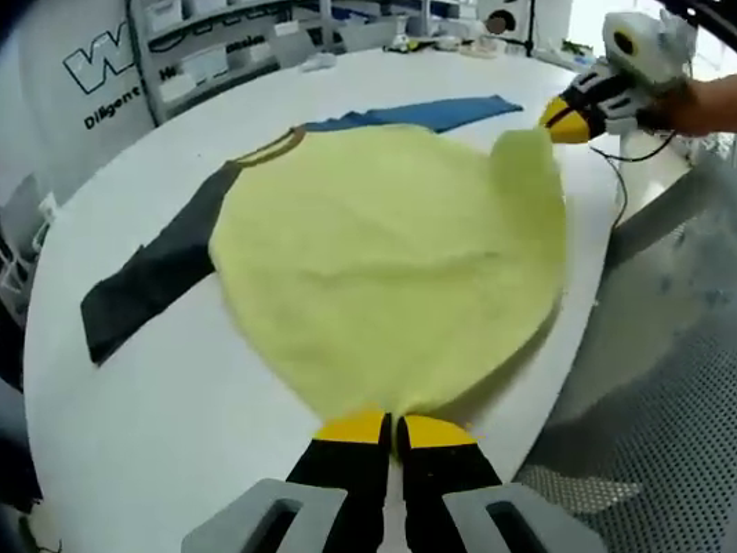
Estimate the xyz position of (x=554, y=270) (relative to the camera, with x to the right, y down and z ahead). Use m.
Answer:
(0.150, -0.005, 0.205)

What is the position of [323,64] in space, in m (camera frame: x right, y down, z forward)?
(-0.179, -0.759, 0.841)

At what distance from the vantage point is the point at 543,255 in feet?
0.694

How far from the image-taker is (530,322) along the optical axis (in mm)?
181

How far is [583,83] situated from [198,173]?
516 millimetres

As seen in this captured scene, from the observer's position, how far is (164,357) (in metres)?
0.193

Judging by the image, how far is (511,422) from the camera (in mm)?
146

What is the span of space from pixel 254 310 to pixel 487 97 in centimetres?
62.3

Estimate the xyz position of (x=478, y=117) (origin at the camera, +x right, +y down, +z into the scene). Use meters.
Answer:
(0.184, -0.278, 0.429)

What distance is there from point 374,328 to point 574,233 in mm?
222

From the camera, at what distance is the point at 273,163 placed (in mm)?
357

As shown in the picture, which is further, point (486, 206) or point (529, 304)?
point (486, 206)

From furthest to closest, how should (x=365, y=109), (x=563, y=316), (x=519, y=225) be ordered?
(x=365, y=109) → (x=519, y=225) → (x=563, y=316)

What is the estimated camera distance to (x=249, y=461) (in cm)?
14.4

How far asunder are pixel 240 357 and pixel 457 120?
45.1 centimetres

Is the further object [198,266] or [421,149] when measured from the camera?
[421,149]

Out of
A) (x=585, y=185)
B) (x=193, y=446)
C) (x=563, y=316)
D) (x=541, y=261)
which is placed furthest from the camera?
(x=585, y=185)

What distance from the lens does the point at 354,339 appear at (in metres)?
0.187

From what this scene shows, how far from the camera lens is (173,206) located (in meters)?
0.336

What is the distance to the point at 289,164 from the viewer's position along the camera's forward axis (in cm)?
34.9

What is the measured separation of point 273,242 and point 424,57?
1.123 meters

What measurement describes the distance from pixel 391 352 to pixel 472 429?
7.0 centimetres

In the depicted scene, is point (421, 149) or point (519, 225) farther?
point (421, 149)
